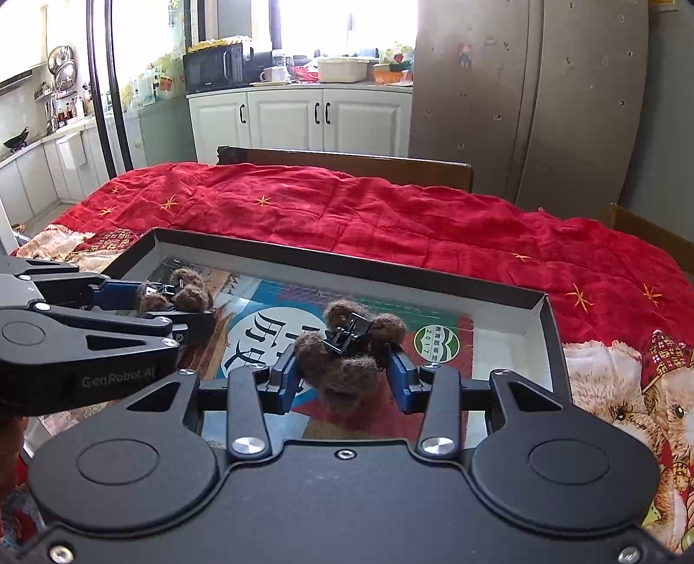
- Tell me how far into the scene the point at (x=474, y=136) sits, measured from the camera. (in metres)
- Approx. 1.025 m.
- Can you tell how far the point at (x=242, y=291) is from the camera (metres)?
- Approx. 0.234 m.
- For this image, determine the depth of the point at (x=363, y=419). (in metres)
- Approx. 0.156 m.
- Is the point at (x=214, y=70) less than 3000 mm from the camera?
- Yes.
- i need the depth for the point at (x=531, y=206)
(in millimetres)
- Approx. 1087 mm.
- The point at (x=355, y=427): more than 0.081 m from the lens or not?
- Yes.
